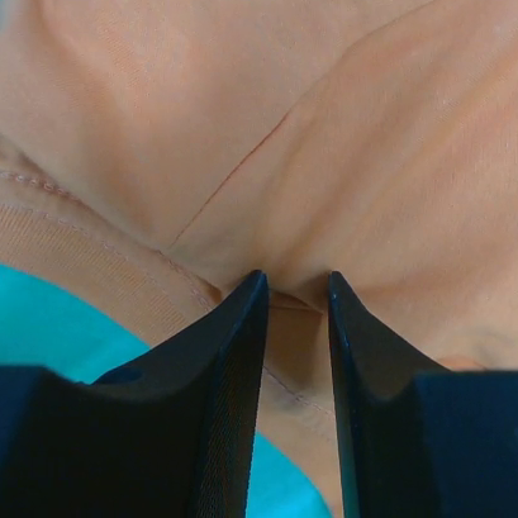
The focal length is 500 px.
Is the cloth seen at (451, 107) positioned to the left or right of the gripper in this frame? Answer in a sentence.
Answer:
Relative to my fingers, the cloth seen at (451, 107) is on my right.
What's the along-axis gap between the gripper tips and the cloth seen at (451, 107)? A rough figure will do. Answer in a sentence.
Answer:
Along the tool axis, the cloth seen at (451, 107) sits beyond the tool tip by 3 cm.
